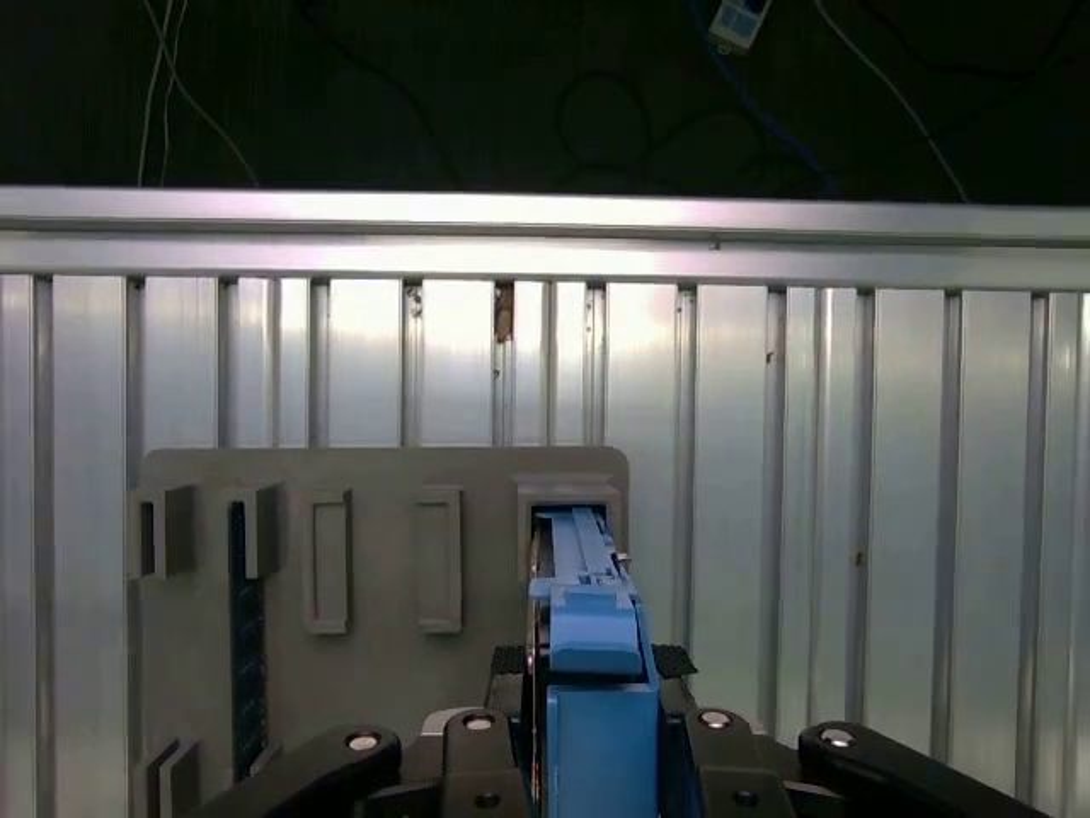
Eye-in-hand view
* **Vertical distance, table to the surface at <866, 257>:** 0.0 cm
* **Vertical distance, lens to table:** 29.6 cm
